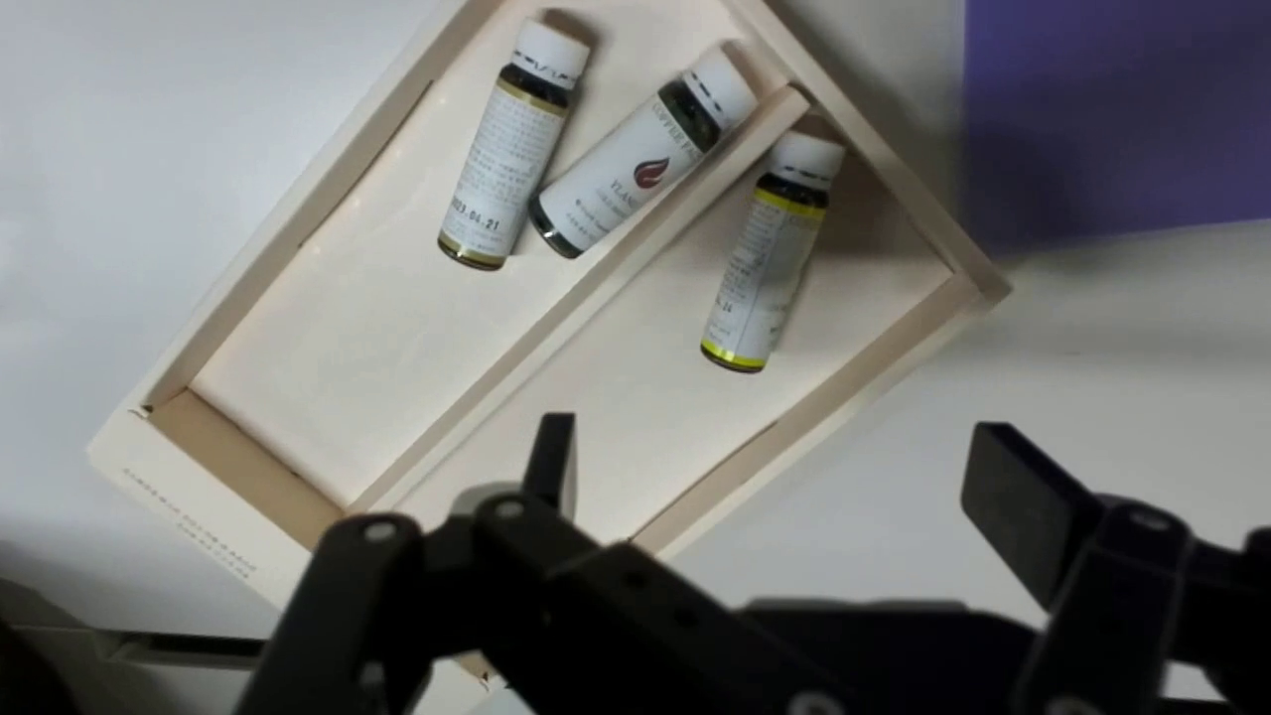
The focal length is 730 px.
[INFO] the small white bottle @ 805,157 estimated length (cm): 7.8
[INFO] the small white bottle @ 805,157 width estimate (cm): 2.2
